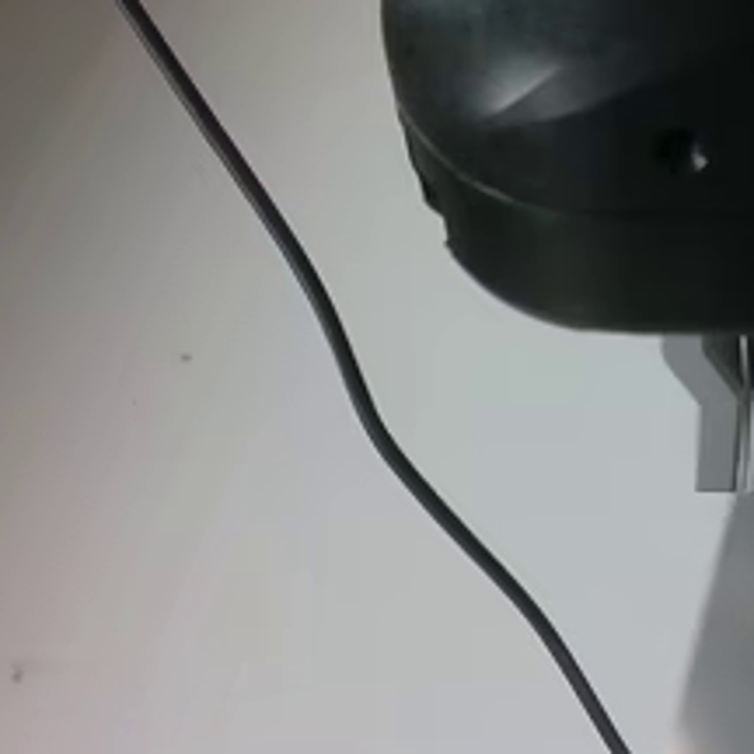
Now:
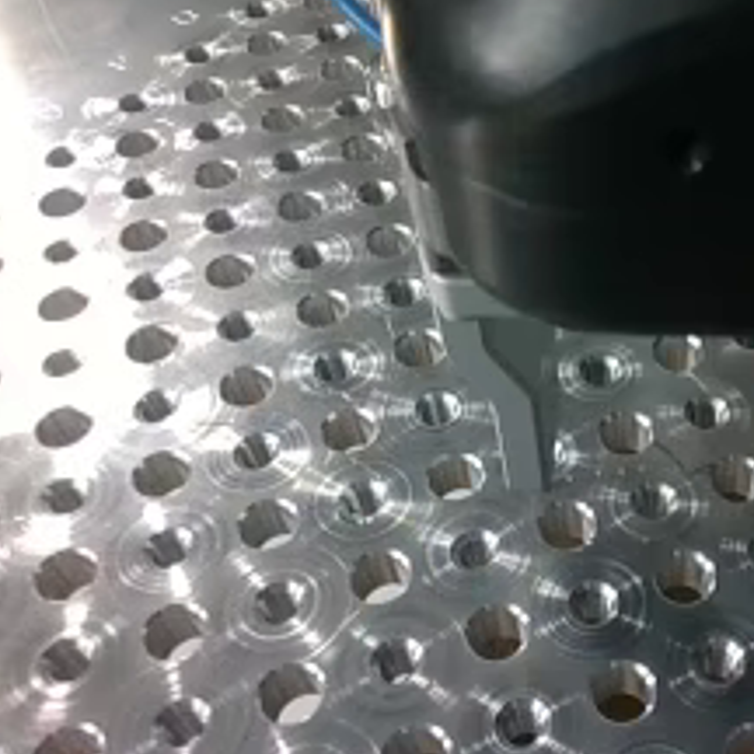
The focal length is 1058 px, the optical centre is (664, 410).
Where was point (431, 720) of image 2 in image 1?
out of view
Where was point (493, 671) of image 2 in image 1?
out of view
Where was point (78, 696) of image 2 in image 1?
out of view
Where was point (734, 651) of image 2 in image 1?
out of view
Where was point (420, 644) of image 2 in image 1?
out of view
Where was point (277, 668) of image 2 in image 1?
out of view
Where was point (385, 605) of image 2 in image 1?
out of view
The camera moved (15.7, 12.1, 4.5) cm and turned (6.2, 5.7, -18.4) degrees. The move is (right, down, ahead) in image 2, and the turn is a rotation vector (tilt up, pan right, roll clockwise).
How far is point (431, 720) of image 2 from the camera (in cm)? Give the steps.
Match in image 1: out of view, so can't triangulate
Depth by eye ≈ 14.4 cm
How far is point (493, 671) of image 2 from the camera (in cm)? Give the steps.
Match in image 1: out of view, so can't triangulate
Depth by eye ≈ 14.8 cm
